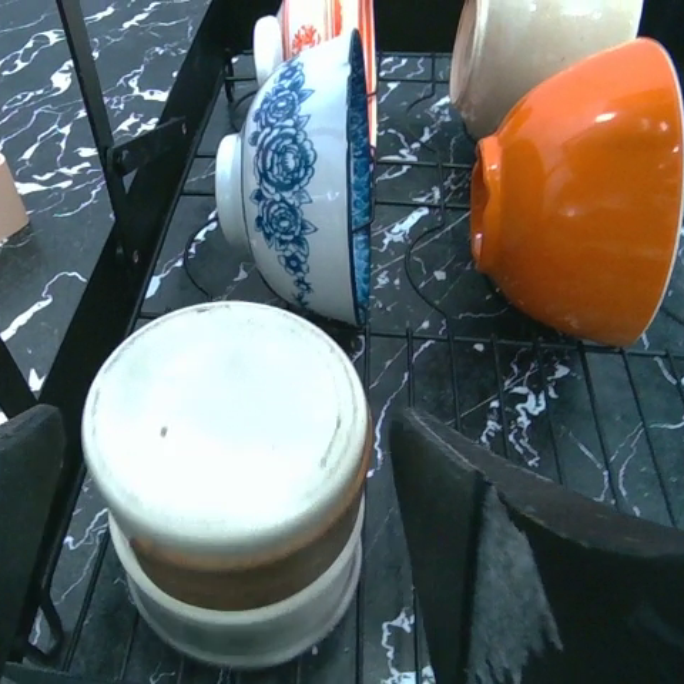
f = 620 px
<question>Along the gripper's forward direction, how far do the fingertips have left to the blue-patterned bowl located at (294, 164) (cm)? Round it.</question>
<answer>10</answer>
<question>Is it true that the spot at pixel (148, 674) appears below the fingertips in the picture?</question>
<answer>yes</answer>
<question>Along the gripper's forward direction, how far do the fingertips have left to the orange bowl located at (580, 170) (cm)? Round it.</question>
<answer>10</answer>
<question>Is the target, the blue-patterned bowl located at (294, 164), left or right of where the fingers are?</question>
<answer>right</answer>
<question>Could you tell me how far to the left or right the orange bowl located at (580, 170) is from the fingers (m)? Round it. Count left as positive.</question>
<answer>-0.12</answer>
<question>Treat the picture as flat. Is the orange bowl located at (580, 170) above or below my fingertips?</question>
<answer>above</answer>
